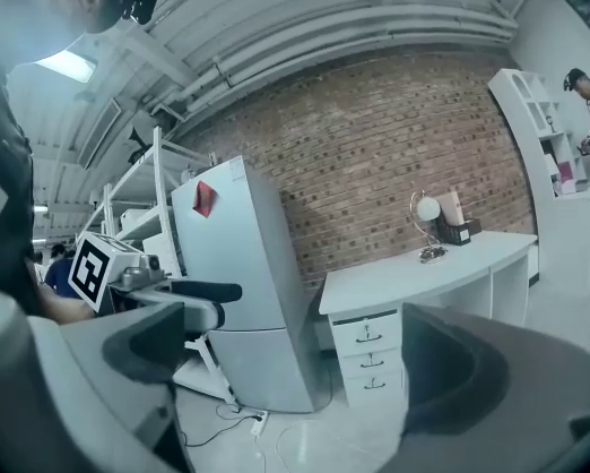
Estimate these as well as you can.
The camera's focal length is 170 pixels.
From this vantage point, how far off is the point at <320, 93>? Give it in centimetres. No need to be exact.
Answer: 115 centimetres
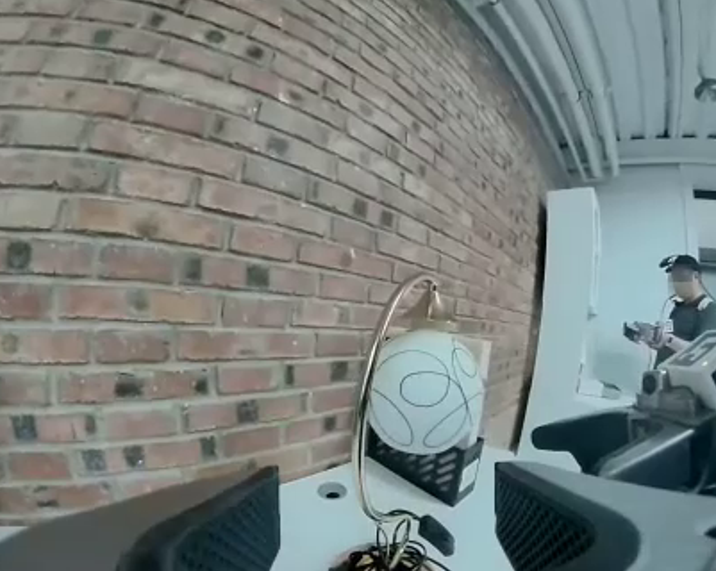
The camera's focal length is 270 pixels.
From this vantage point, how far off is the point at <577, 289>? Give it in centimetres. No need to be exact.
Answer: 115 centimetres
